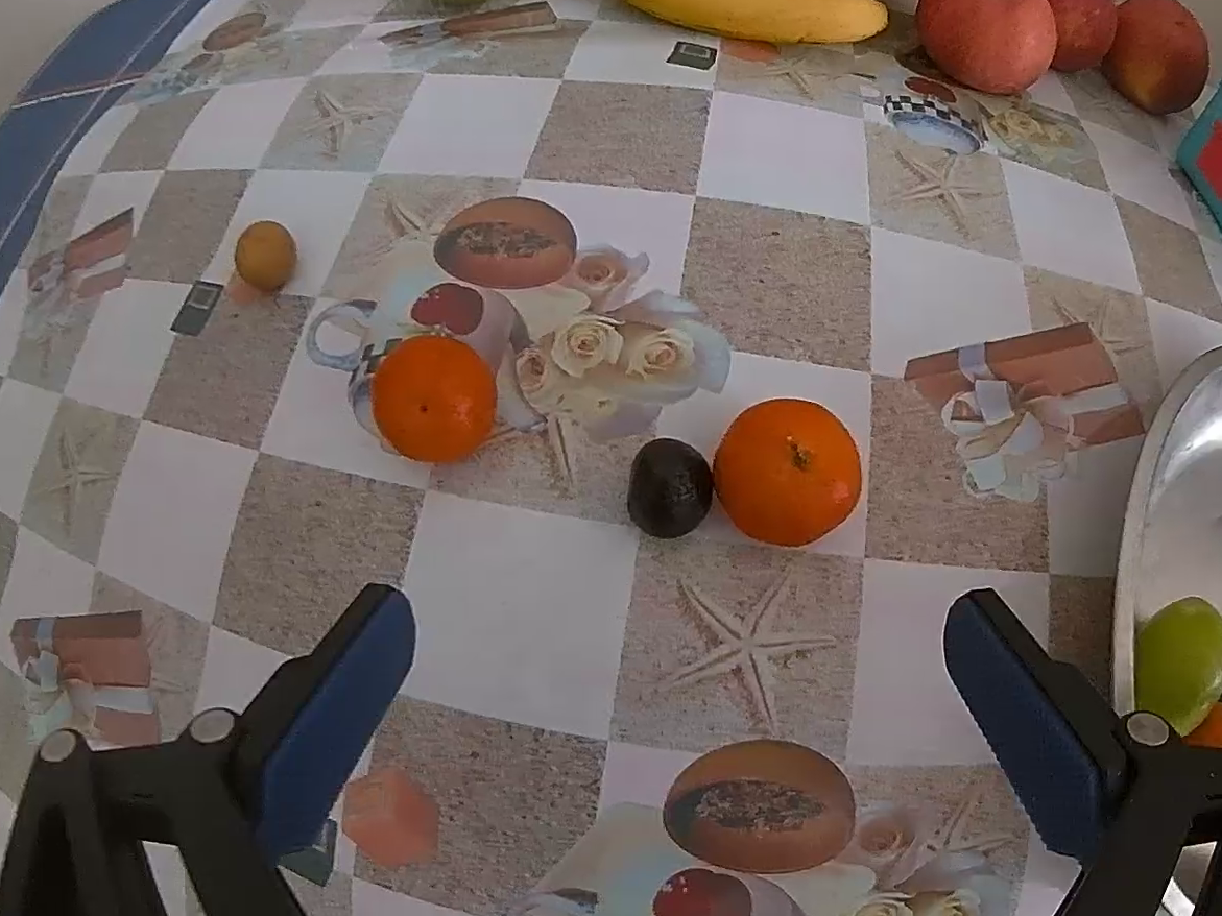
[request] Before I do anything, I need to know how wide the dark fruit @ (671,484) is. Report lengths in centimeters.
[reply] 2.2 cm
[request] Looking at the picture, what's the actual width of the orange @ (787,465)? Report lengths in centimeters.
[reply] 3.8 cm
